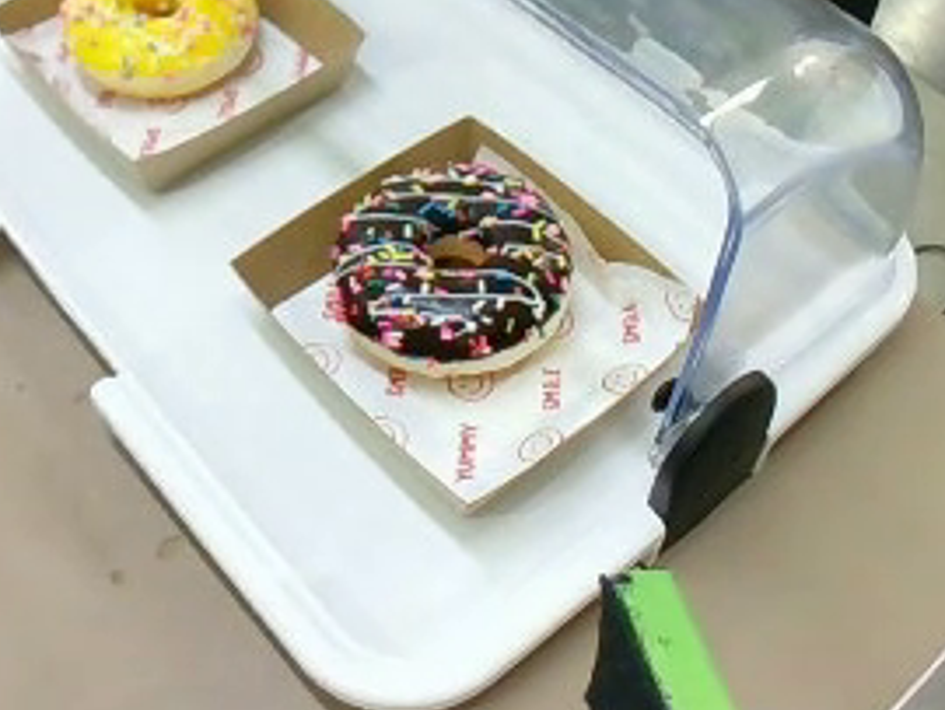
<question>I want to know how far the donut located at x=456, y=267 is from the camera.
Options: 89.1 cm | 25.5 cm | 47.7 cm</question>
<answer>47.7 cm</answer>
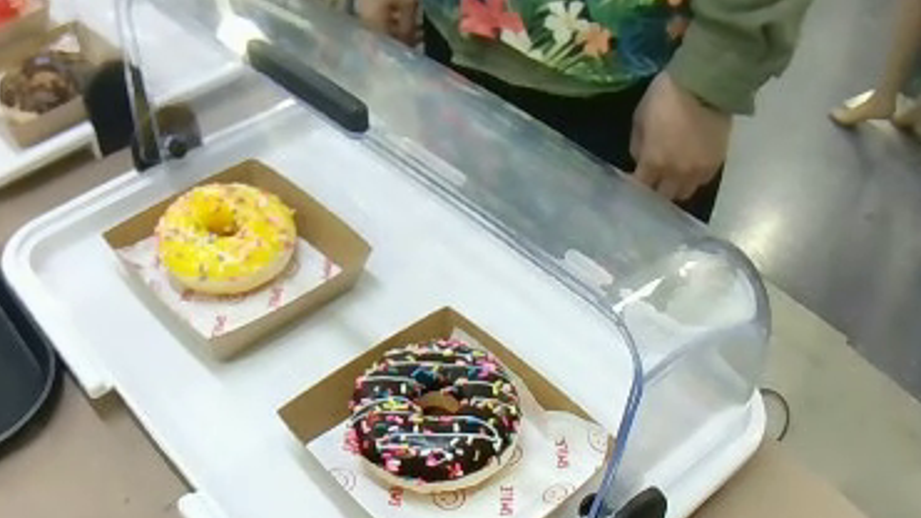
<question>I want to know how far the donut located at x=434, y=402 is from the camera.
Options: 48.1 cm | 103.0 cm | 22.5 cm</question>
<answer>48.1 cm</answer>
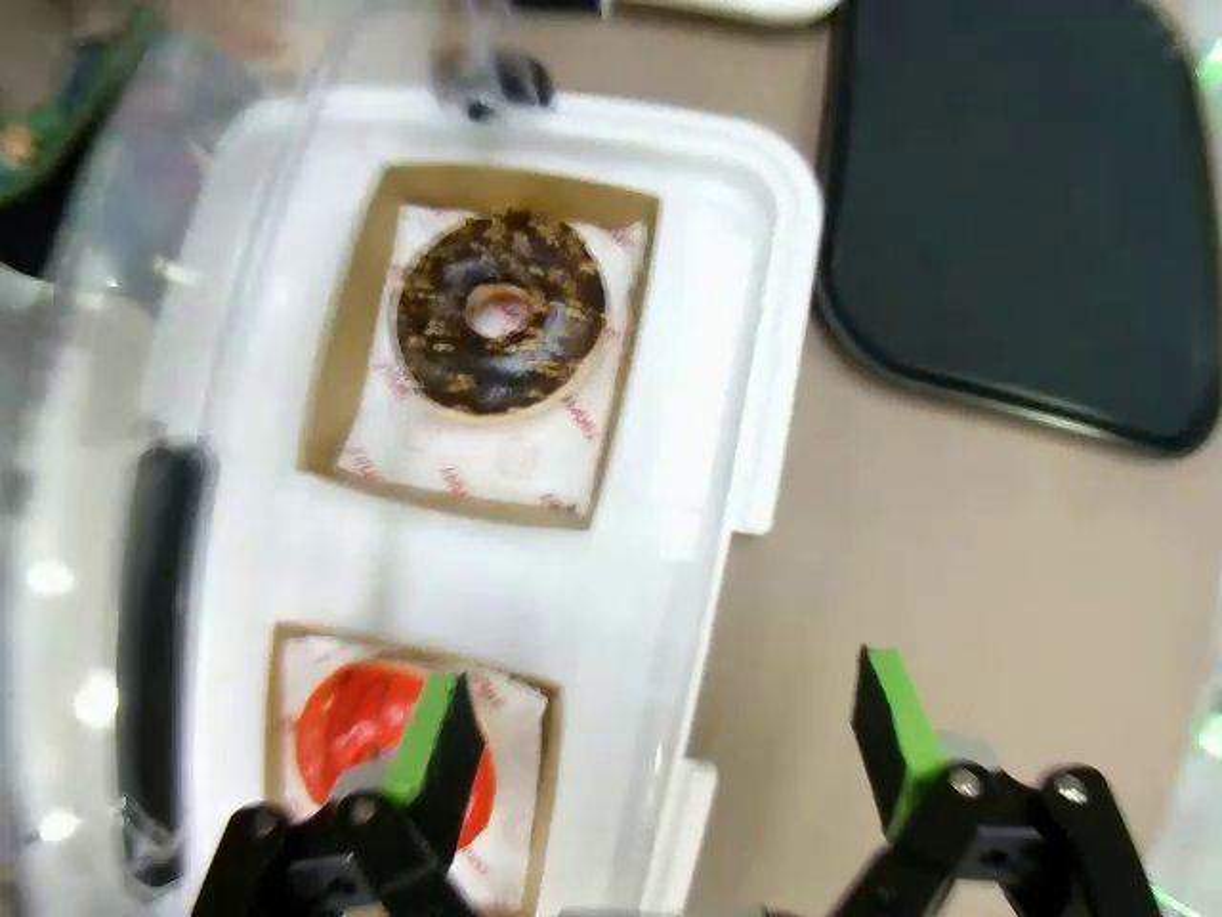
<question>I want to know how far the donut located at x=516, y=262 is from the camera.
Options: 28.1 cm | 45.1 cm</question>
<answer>28.1 cm</answer>
